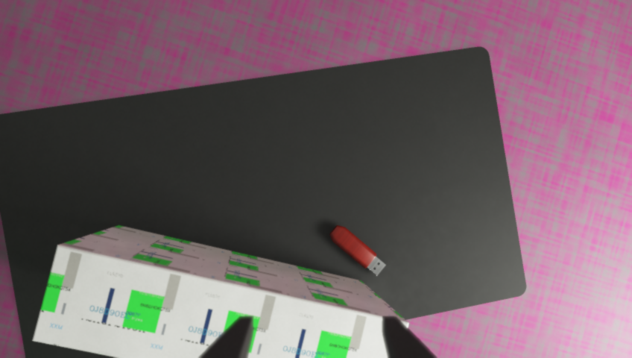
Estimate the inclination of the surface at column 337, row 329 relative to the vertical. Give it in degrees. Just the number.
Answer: 90
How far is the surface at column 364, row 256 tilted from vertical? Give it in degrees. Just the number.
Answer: 90
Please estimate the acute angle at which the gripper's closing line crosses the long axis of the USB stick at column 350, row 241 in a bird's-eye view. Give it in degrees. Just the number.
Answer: 40
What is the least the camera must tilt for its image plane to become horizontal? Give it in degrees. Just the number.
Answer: 7
